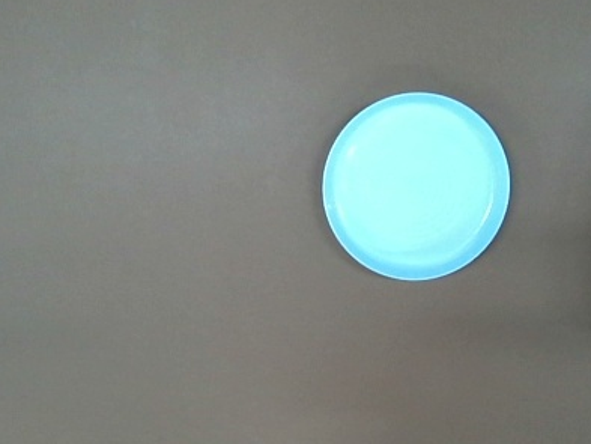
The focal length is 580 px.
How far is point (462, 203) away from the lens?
58.6 cm

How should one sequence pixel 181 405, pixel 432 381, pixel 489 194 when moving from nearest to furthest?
pixel 489 194, pixel 432 381, pixel 181 405

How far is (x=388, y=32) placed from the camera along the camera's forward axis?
588mm

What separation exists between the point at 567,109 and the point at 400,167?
0.173m

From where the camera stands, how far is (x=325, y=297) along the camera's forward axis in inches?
24.53

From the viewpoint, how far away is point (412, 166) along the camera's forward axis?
1.940 feet

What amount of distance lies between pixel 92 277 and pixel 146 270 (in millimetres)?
63

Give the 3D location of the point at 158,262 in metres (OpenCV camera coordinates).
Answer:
(-0.148, 0.045, 0.646)

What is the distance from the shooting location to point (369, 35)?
591 mm

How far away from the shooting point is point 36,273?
0.668 metres

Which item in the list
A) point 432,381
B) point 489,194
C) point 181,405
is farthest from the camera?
point 181,405

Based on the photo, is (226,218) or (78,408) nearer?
(226,218)

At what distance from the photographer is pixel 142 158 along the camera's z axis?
0.637 metres

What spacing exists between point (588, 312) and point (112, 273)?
0.515 m

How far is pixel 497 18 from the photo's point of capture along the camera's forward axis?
1.873 ft

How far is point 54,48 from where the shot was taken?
63.9 centimetres

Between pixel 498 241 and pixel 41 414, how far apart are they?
0.558 m

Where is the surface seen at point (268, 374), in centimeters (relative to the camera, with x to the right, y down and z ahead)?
(-3.0, 17.0, 64.1)

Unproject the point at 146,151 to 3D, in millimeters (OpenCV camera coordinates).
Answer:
(-155, -73, 636)

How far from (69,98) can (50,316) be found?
0.790 ft

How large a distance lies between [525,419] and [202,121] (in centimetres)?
47.1

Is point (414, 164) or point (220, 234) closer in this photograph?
point (414, 164)

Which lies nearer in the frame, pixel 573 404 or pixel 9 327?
pixel 573 404
